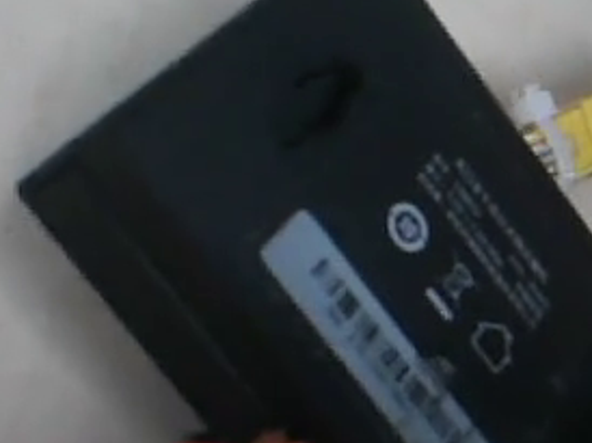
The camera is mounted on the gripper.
> How distant is pixel (5, 167) from the spot at (372, 264)?
42 millimeters.
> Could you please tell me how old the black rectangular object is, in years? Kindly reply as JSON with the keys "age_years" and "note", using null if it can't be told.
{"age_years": null, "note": "The object's age can't be told from this photo."}
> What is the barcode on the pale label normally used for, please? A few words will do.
Scanning to identify an item
> What depth does the camera see the spot at (372, 264) at?
118 millimeters.
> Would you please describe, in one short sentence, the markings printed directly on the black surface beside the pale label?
There are lines of small, pale text and several pale symbols, including a round one and a house-shaped outline.
> Guess how far pixel (104, 346) is from the lens.
118 millimeters.
> What's the camera depth reading for pixel (517, 160)?
138 millimeters.
